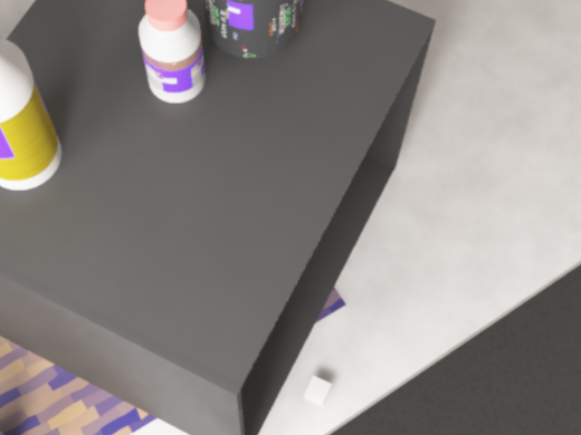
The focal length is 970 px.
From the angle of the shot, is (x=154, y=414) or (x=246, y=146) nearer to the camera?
(x=246, y=146)

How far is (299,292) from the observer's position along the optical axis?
1009 millimetres

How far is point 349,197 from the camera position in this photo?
1.05m

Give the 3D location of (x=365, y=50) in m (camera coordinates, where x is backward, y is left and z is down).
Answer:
(-0.812, -0.063, -0.140)

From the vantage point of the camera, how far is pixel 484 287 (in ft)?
3.36

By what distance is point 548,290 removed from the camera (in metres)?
1.89

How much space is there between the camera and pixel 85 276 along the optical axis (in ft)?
2.38

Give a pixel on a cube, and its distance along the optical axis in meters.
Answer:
(317, 390), 0.955 meters

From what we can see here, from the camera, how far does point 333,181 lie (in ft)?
2.50

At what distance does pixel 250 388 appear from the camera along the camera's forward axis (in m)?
0.97

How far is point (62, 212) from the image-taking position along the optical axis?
0.74 m

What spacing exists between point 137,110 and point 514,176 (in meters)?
0.48

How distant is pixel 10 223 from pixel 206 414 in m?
0.23

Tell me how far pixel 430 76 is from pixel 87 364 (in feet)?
1.71

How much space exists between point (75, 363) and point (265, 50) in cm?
34.8

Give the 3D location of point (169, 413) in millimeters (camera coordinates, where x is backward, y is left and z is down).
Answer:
(-896, 112, 181)
